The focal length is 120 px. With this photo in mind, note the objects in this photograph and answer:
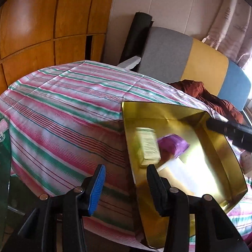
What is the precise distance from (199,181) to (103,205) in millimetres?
203

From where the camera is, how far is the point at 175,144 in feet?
0.733

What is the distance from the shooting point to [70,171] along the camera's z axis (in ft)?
0.595

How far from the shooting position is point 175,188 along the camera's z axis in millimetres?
74

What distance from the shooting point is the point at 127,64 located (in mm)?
684

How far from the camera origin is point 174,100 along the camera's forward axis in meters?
0.419

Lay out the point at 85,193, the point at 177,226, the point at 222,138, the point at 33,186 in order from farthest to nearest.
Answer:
the point at 222,138, the point at 33,186, the point at 85,193, the point at 177,226

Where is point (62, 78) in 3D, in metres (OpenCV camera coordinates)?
(-0.264, -0.207, 0.424)

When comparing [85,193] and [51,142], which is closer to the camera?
[85,193]

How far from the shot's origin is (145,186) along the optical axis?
5.34 inches

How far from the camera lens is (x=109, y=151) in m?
0.224

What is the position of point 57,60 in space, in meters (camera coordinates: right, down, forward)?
(-0.475, -0.469, 0.648)

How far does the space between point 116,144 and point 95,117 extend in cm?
9.4

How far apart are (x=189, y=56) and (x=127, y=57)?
21.78 inches

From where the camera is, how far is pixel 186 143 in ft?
0.758

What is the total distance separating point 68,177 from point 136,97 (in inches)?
11.96

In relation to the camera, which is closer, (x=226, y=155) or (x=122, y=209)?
(x=122, y=209)

